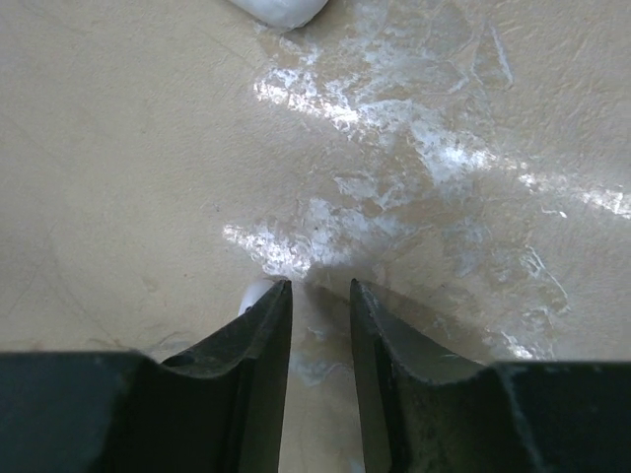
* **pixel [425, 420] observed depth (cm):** 5
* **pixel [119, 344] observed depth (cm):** 20
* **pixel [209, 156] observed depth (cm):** 17
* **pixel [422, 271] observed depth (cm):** 15
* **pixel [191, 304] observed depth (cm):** 18
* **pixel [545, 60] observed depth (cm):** 13
